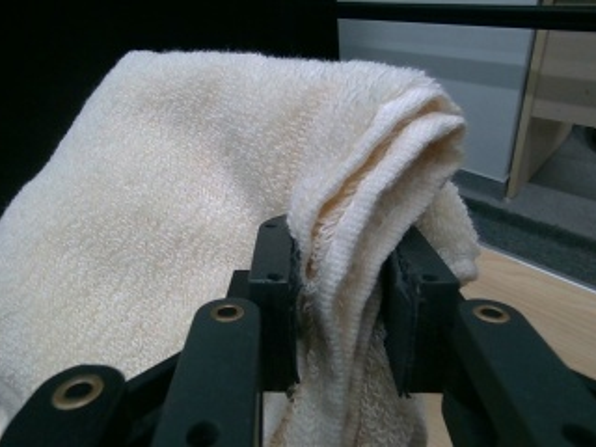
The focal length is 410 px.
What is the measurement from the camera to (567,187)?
1476 millimetres

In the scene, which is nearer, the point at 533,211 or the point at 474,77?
the point at 474,77

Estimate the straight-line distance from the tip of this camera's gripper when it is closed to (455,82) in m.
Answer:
1.439

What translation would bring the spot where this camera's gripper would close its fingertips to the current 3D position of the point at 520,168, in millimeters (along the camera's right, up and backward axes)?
(776, 200, -1306)

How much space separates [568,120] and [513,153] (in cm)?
19.4

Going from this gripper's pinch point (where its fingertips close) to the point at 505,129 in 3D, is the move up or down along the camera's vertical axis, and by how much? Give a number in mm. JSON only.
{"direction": "up", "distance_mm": 320}

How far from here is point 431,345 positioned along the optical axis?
0.074 meters

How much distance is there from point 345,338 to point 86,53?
3.340ft

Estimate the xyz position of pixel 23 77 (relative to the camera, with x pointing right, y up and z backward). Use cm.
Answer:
(-55.6, 29.7, -81.5)

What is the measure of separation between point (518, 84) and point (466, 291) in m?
1.066

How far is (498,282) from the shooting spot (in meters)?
0.445

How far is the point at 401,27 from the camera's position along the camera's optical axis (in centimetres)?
138.0

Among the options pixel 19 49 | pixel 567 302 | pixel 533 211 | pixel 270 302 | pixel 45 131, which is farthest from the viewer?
pixel 533 211

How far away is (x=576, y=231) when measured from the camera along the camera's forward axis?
4.258 ft

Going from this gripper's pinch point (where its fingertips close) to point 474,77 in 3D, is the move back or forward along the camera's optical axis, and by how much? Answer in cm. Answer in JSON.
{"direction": "forward", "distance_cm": 119.8}

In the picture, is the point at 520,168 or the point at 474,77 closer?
the point at 474,77

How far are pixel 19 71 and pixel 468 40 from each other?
3.993 feet

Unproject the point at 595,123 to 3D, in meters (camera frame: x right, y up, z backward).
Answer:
(0.874, 0.293, -1.177)

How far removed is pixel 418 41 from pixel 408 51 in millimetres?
48

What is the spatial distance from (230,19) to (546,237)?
118.7 cm

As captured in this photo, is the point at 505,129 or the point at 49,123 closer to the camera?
the point at 49,123

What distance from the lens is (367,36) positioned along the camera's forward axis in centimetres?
147.1

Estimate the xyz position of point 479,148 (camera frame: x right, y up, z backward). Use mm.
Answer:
(647, 269, -1435)

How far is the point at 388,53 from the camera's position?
145.8 centimetres

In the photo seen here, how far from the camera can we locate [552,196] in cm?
144.7

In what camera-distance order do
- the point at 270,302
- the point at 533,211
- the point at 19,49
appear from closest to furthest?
the point at 270,302 → the point at 19,49 → the point at 533,211

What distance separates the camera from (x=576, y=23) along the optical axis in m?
0.842
